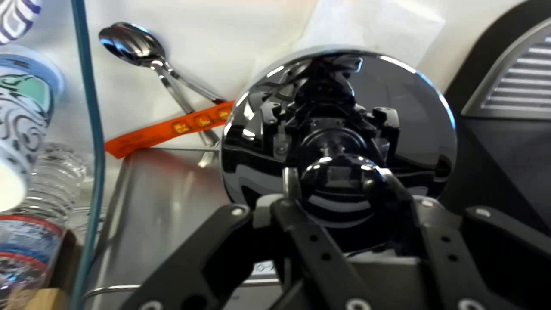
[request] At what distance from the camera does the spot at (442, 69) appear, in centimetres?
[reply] approx. 33.0 cm
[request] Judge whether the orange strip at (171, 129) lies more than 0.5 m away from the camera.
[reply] no
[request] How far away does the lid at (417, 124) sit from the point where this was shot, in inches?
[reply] approx. 6.7 in
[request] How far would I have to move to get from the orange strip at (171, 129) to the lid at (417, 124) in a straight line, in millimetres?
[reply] approx. 260 mm
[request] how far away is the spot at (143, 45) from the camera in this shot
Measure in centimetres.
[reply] approx. 26.3 cm
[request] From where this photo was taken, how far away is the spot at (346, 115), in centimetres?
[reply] approx. 16.6 cm
